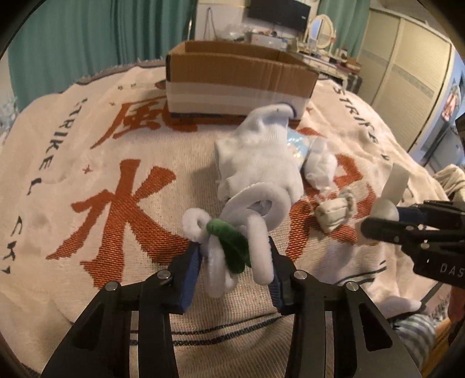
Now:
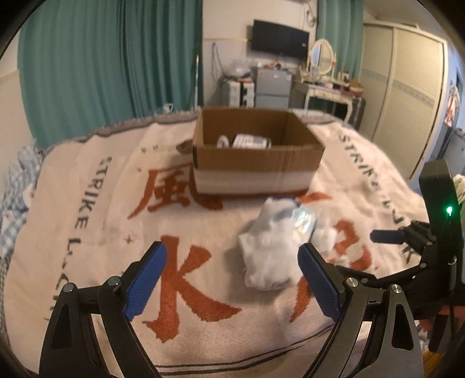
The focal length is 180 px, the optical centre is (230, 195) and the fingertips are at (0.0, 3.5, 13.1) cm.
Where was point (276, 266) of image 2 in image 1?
[268, 166]
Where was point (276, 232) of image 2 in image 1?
[266, 134]
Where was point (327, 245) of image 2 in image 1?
[327, 171]
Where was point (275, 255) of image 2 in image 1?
[267, 153]
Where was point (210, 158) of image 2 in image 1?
[186, 65]
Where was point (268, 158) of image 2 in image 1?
[253, 69]
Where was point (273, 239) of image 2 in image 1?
[262, 140]
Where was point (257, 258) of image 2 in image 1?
[239, 156]
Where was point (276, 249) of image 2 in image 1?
[267, 148]
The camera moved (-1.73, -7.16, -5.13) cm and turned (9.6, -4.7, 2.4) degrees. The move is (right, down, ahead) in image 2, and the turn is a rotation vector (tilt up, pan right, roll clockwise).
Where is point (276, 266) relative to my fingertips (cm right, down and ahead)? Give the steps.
Same point in image 1: (268, 166)
Lens distortion: too large to triangulate
Depth ≈ 17.8 cm
Right of the camera ≈ 4.8 cm
Down from the camera ≈ 7.6 cm
Offset = (right, down, depth) - fingertips = (4.8, 7.6, 17.8) - (0.0, 3.5, 13.1) = (4.8, 4.1, 4.7) cm
Between the fingers? no
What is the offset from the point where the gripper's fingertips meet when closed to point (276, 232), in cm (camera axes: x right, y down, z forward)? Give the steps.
Same point in image 1: (266, 134)
Lens distortion: small
Without the rotation = (266, 134) rotated by (-9.6, 4.7, -2.4) degrees = (278, 164)
Parallax in y = 164 - 232 = -68 px
Pixels from centre = 164 - 195 = -31 px
Depth = (focal length * move down - pixels from centre * move ahead) / parallax = (180 * (-7.16) - (-31) * (-5.13)) / (-68) = (-1288.8 - 159.03) / (-68) = -1447.83 / (-68) = 21.3 cm
Right of the camera ≈ 5.6 cm
Down from the camera ≈ 4.6 cm
Offset = (right, down, depth) - fingertips = (5.6, 4.6, 21.3) - (0.0, 3.5, 13.1) = (5.6, 1.1, 8.2) cm
Between the fingers? no
